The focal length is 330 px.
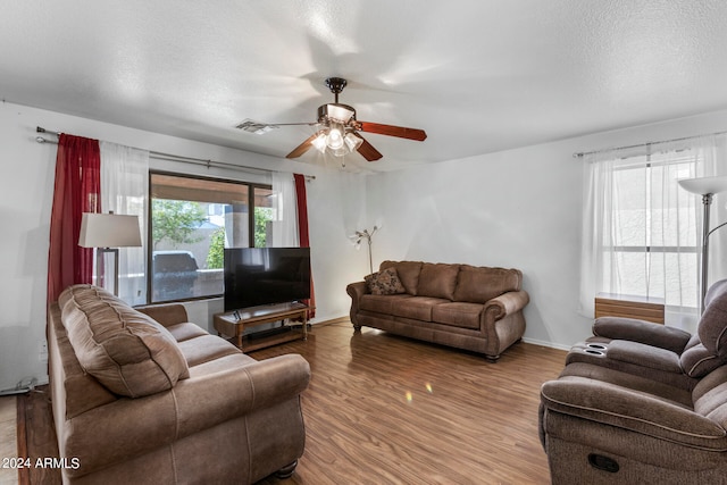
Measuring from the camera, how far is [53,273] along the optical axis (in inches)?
114

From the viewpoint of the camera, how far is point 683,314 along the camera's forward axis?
3.13 m

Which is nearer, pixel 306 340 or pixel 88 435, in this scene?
pixel 88 435

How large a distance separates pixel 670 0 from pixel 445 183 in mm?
3359

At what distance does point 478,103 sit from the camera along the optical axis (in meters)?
2.86

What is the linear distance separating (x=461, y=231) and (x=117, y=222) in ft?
13.2

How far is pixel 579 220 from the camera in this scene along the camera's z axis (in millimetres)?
3795

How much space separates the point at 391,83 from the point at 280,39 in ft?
2.90

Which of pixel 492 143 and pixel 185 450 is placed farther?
pixel 492 143

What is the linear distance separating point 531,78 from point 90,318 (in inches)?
121

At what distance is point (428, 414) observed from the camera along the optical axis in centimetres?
246

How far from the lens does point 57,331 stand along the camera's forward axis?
6.48ft

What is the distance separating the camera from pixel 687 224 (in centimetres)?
310

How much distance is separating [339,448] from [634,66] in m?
3.16

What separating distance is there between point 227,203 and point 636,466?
4.32 metres

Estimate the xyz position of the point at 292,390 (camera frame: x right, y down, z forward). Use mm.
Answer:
(-379, 789, 1759)

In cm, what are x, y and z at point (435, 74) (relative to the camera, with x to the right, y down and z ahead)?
(51, -119, 233)

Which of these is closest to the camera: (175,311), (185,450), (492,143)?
(185,450)

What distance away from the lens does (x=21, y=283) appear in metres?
2.87

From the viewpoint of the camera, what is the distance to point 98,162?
3148 millimetres

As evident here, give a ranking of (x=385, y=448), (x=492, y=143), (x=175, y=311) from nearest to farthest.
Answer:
(x=385, y=448)
(x=175, y=311)
(x=492, y=143)

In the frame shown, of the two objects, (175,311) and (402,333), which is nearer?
(175,311)

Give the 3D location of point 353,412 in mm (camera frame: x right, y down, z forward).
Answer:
(-73, 1283, 2479)
